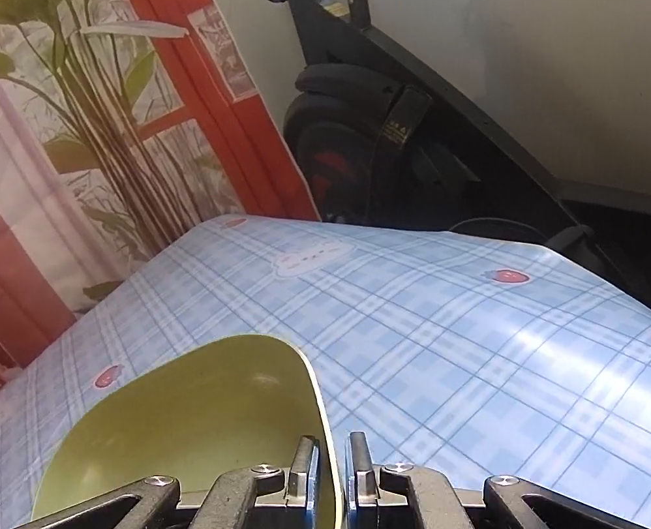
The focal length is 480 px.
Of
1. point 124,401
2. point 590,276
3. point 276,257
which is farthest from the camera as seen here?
point 276,257

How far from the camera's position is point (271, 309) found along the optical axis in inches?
13.21

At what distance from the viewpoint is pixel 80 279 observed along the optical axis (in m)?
0.605

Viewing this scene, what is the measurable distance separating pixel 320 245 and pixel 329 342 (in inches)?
5.17

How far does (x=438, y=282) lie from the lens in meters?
0.293

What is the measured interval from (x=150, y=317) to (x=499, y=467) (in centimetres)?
32.9

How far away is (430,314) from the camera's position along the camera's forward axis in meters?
0.266

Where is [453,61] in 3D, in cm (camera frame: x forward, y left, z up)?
(85.0, -23.8, 39.1)

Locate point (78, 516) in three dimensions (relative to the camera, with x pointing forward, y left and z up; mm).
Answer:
(69, 44, -42)

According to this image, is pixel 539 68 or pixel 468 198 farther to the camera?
pixel 539 68

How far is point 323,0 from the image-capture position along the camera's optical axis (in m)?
0.634

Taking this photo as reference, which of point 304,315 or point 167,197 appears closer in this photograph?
point 304,315

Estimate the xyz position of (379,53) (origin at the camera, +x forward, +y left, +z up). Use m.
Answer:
(0.599, -0.070, 0.281)

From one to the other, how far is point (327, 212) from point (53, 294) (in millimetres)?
491

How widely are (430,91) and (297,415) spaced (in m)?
0.503

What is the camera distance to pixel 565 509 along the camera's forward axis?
0.069 meters

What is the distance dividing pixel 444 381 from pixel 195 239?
371mm

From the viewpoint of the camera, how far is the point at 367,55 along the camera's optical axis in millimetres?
622

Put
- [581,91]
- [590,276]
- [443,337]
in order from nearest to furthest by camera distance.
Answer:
[443,337]
[590,276]
[581,91]

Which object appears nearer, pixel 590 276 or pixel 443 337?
pixel 443 337

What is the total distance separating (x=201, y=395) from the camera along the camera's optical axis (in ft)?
0.639

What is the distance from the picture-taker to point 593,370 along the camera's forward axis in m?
0.189

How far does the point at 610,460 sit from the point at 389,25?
0.945 m
